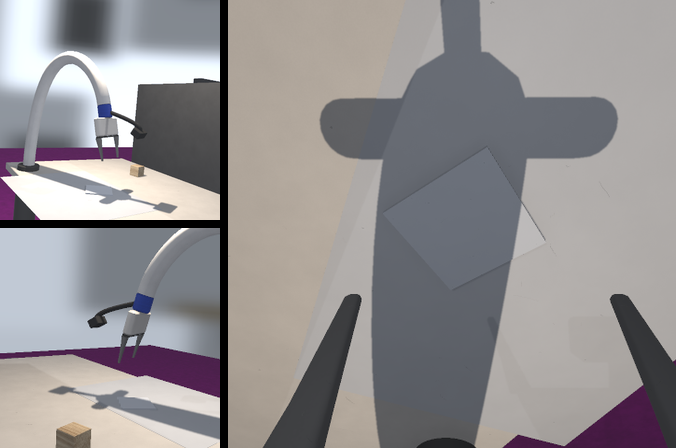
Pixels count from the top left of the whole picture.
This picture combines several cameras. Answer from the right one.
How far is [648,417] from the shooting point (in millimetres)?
1573

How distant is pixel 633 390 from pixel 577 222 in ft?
0.812

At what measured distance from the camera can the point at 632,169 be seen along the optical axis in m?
0.213

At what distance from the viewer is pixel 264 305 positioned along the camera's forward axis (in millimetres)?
288

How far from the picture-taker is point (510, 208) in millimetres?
227

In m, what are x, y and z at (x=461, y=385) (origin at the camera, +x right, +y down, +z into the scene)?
(0.011, 0.184, 0.347)

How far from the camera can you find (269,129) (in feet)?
0.675

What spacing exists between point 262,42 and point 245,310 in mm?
235

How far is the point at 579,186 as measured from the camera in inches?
8.69

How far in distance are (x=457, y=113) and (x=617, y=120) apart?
10.4cm

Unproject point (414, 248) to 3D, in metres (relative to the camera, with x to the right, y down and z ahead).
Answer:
(-0.030, 0.020, 0.247)

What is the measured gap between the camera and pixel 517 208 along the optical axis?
8.93 inches

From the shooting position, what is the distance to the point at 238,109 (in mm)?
199

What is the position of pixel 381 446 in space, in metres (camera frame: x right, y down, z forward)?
(-0.097, 0.306, 0.421)

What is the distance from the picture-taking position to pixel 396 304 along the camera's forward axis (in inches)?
11.19
